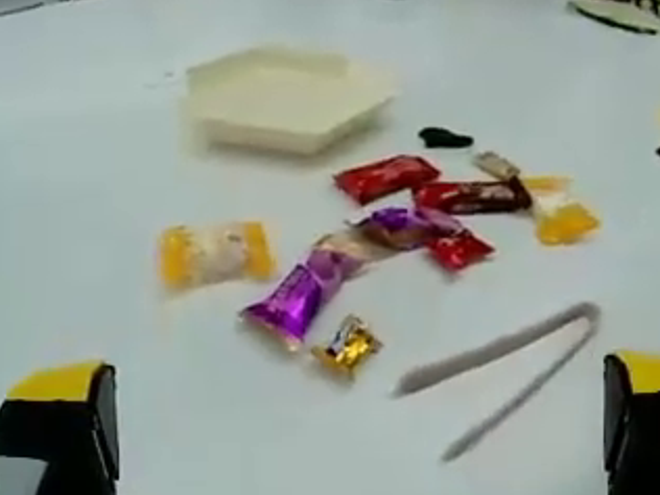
Which of the point at 470,416 and the point at 516,243 is the camera farther from?

The point at 516,243.

Tell me whether the point at 462,182 is closer to the camera than the point at 521,425.

No.

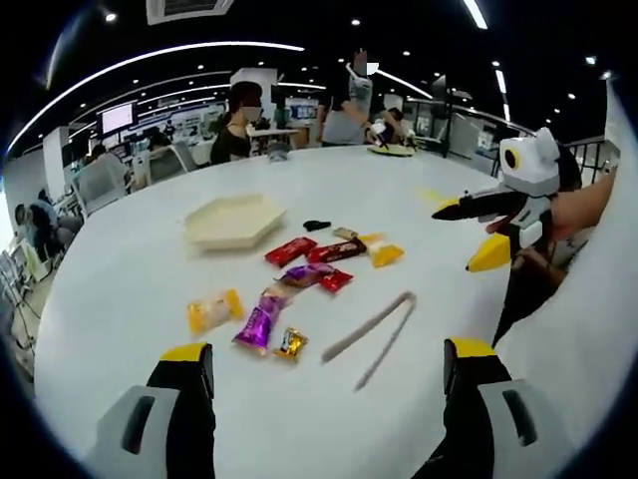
Which of the point at 278,226 and the point at 303,76 is the camera farther from?

The point at 303,76.

Tell me whether the point at 386,336 is closer to the camera than the point at 308,197.

Yes.

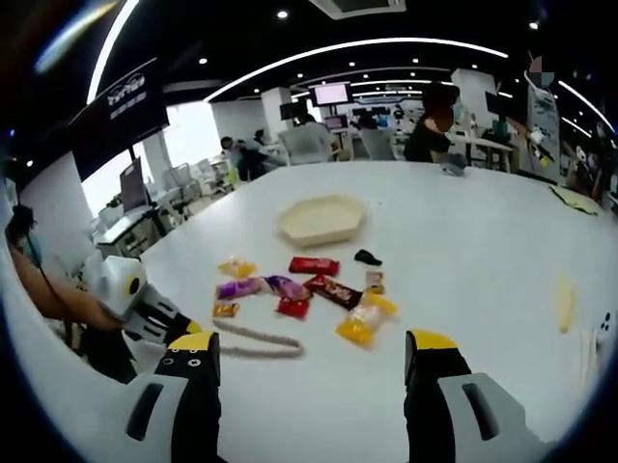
Which of the point at 152,338 and the point at 220,99 is the camera farther from?

The point at 220,99.

Tell me whether the point at 259,135 is closer to the camera than the point at 329,387.

No.

